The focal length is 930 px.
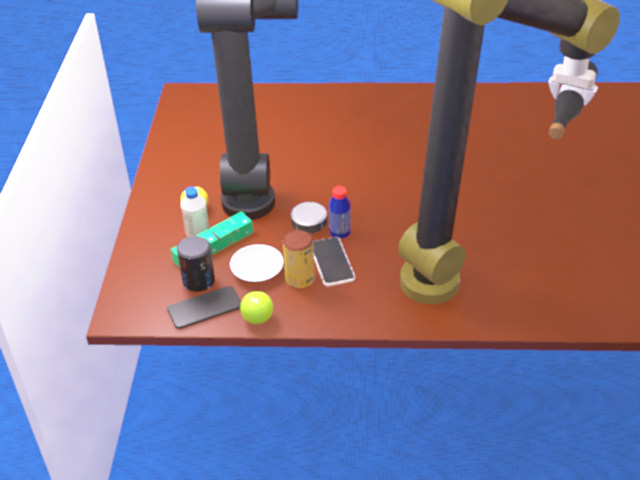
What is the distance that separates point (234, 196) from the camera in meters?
2.252

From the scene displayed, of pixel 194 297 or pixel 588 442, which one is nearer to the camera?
pixel 194 297

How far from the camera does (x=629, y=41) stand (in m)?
4.584

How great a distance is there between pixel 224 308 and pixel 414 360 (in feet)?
3.978

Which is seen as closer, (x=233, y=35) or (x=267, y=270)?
(x=233, y=35)

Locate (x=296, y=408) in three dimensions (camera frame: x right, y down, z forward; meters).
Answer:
(-0.075, 0.536, 2.954)

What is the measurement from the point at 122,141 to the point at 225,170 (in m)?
2.010

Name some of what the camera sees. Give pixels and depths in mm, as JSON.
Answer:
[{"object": "can", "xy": [298, 259], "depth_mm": 2010}]

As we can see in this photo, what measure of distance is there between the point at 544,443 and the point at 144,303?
55.34 inches

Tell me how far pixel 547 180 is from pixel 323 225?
590 mm

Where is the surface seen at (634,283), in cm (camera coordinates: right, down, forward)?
(69.6, 9.6, 205.5)

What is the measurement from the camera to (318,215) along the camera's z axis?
220.7 cm

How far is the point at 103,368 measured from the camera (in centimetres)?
272.1

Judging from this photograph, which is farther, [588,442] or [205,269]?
[588,442]

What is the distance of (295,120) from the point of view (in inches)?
101.10

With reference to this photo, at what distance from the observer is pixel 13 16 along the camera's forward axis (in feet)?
16.292

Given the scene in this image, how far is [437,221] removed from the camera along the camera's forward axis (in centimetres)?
190.6

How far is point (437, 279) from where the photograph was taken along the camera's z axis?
197.5 cm
